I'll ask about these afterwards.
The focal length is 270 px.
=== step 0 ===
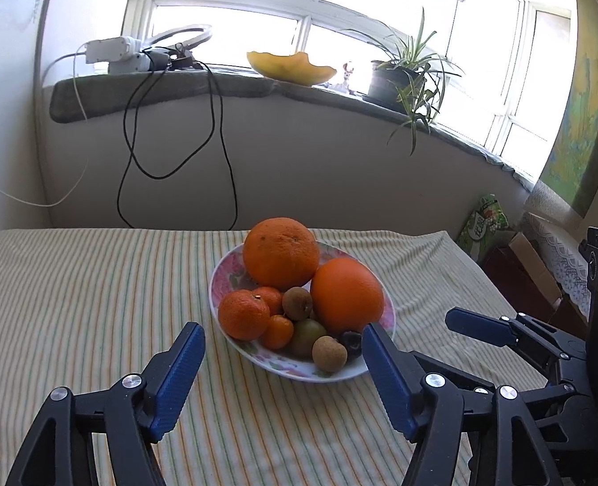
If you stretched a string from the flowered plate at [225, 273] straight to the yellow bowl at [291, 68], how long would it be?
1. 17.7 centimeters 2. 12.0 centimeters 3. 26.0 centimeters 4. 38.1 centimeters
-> 4
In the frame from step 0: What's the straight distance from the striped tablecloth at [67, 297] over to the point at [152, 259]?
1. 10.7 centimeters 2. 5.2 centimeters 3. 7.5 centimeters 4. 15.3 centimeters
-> 1
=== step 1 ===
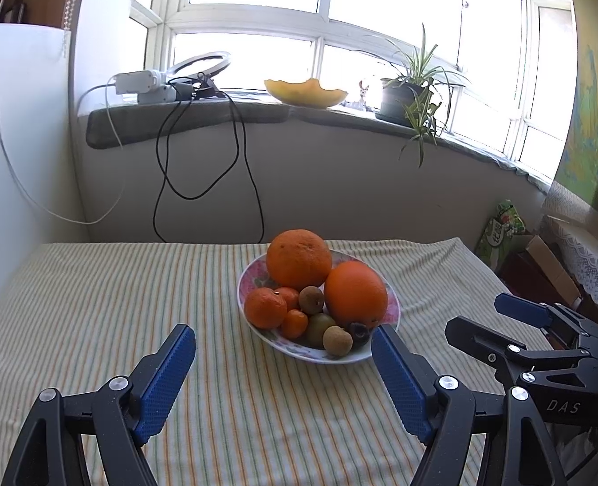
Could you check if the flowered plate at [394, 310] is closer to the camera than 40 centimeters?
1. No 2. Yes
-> 2
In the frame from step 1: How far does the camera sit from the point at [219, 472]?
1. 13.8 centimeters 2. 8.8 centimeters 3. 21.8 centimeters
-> 1
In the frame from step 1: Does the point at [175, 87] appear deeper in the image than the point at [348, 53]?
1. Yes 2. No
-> 2
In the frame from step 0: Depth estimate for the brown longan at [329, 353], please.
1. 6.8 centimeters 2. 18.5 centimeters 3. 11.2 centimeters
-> 2
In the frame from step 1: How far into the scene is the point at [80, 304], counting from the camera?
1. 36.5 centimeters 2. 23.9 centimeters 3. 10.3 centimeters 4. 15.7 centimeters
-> 2
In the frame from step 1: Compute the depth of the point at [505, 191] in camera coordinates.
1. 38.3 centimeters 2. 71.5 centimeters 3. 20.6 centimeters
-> 2
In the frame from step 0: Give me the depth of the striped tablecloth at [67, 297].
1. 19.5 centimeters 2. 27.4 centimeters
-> 1
